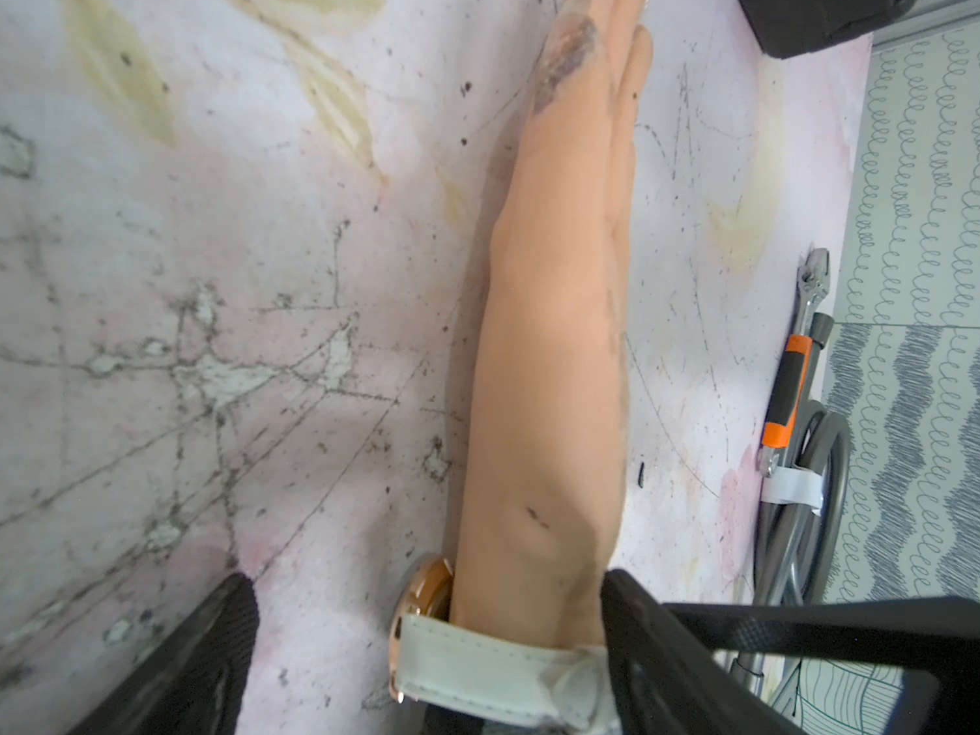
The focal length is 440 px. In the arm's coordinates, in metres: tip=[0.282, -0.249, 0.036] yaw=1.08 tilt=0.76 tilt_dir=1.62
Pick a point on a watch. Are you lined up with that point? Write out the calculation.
Watch: at (487, 673)
Where the gripper would land if lowered vertically: (365, 547)
Error right in the image ≈ 0.013 m
Error up in the image ≈ -0.020 m
Image right, in the arm's axes = (cos(yaw), sin(yaw)) = (cos(1.08), sin(1.08)) = (0.471, 0.882)
Image up, in the arm's axes = (-sin(yaw), cos(yaw)) = (-0.882, 0.471)
Move = error right × image right + error up × image up = 0.013 × (0.471, 0.882) + (-0.020) × (-0.882, 0.471) = (0.024, 0.002) m
Goal = tip + move = (0.282, -0.249) + (0.024, 0.002) = (0.306, -0.247) m
Distance to move = √(0.024² + 0.002²) = 0.024 m
Lined up (within 0.02 m)? 0.024 ≥ 0.02, so no
